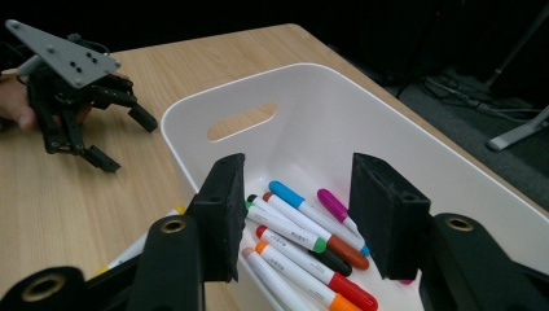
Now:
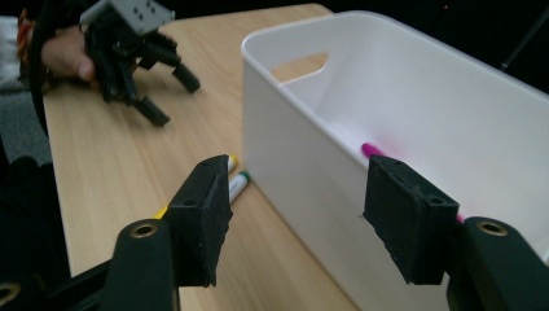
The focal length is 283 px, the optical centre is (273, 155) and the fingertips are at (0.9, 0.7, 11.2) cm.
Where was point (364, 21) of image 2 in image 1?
[310, 71]
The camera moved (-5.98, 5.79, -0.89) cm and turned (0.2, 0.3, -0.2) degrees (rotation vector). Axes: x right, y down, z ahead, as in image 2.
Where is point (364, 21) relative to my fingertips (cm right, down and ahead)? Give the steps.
In image 1: (310, 71)
Lens distortion: small
With the camera's turn undone = (310, 71) rotated by (-0.2, -0.3, 0.2) degrees = (309, 72)
Parallax in x = 309 − 364 = -55 px
Pixels from centre = 309 − 273 = 36 px
Depth = (focal length × move right − pixels from centre × move ahead) / parallax = (283 × (-5.98) − 36 × (-0.89)) / (-55) = (-1692.34 − (-32.04)) / (-55) = -1660.3 / (-55) = 30.2 cm
Right of the camera ≈ 9.8 cm
Down from the camera ≈ -14.5 cm
From the fingertips = (right, down, depth) − fingertips = (9.8, -14.5, 30.2) − (0.9, 0.7, 11.2) = (8.9, -15.2, 19.0) cm
Between the fingers? no
